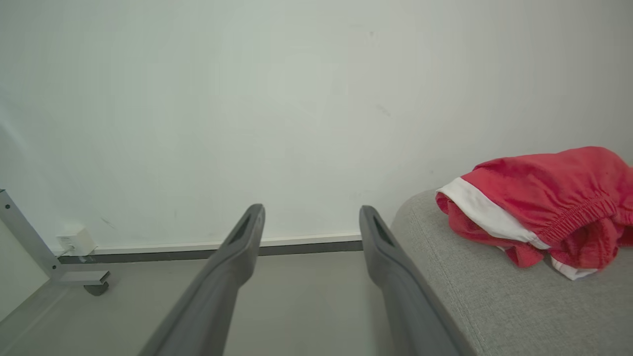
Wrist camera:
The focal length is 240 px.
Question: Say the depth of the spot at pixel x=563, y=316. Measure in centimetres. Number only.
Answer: 18.8

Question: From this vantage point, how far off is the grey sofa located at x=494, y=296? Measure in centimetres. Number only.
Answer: 22.6

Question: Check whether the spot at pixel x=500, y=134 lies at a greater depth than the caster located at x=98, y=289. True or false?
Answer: false

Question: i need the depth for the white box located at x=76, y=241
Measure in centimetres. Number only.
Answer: 78.2

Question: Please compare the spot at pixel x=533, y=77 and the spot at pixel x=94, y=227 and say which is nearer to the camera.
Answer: spot at pixel x=533, y=77

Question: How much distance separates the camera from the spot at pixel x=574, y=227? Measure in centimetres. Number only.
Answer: 19.9

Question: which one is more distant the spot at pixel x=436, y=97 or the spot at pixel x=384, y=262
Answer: spot at pixel x=436, y=97

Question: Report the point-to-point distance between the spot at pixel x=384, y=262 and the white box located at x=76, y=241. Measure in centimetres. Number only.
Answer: 109.4

